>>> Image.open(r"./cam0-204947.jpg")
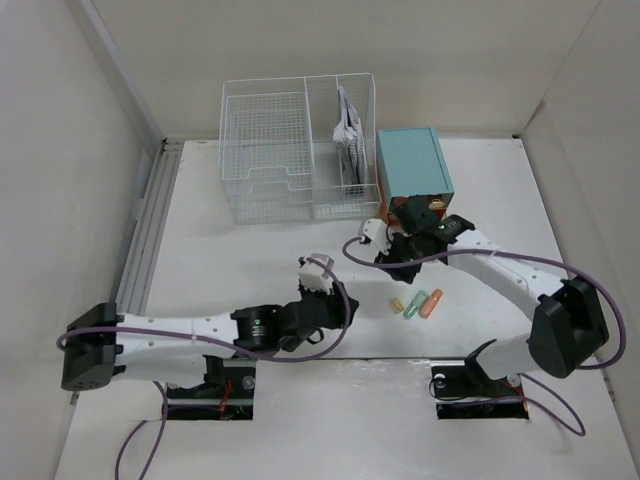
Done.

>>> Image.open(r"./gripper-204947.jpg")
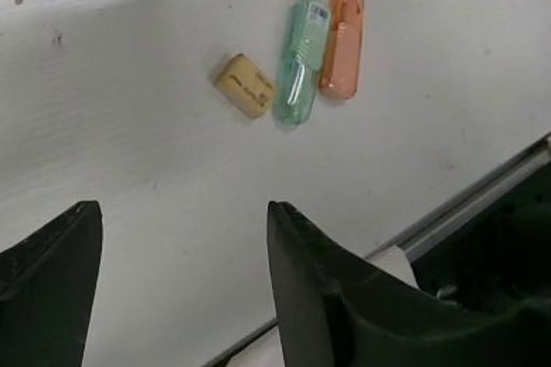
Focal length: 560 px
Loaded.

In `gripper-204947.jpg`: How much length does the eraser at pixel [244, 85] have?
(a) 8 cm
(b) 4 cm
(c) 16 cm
(b)
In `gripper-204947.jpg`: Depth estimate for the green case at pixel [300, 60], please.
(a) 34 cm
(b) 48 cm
(a)
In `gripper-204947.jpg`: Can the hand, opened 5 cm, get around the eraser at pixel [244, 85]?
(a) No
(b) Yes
(b)
